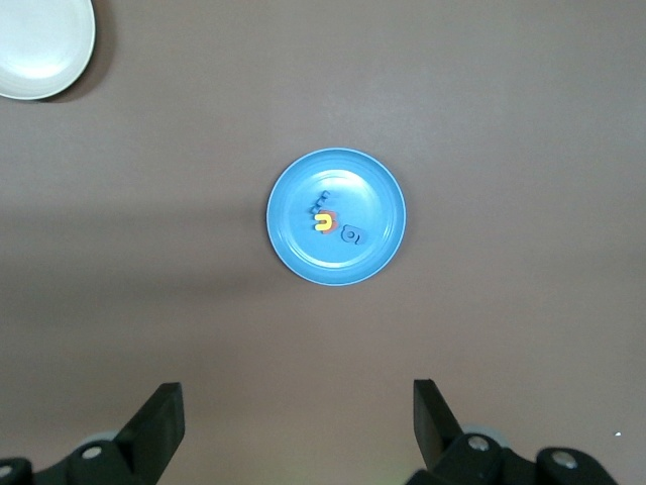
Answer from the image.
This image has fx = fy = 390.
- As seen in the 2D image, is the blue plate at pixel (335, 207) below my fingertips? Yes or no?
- no
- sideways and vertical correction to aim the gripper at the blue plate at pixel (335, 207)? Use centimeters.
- right by 3.0 centimeters, then up by 6.5 centimeters
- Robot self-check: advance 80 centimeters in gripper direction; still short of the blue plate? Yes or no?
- no
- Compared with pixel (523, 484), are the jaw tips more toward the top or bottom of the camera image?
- top
